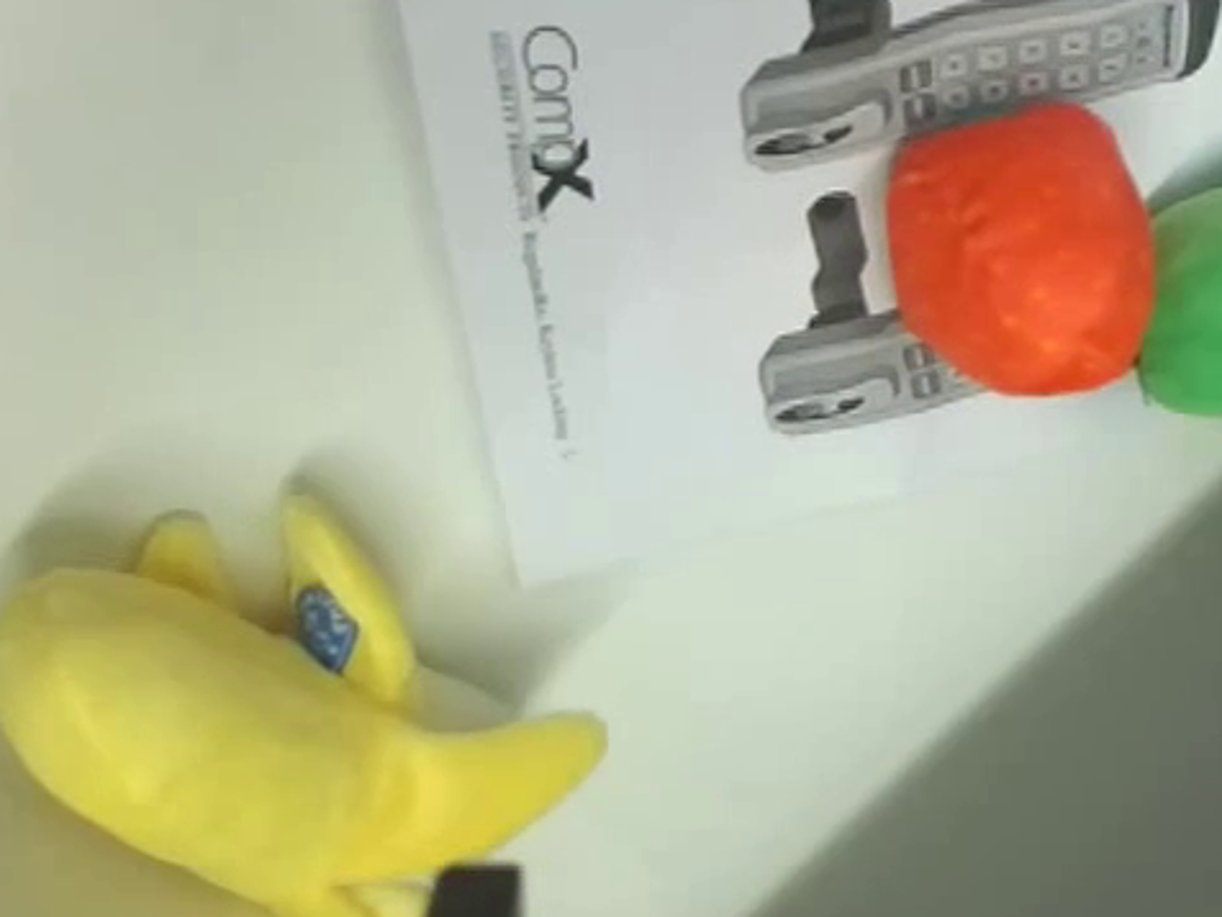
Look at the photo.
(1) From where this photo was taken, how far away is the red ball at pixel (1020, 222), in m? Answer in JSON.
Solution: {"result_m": 0.343}
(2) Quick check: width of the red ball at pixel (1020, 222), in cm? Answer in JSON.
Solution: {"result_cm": 4.8}
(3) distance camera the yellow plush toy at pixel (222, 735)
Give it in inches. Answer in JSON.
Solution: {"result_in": 14.3}
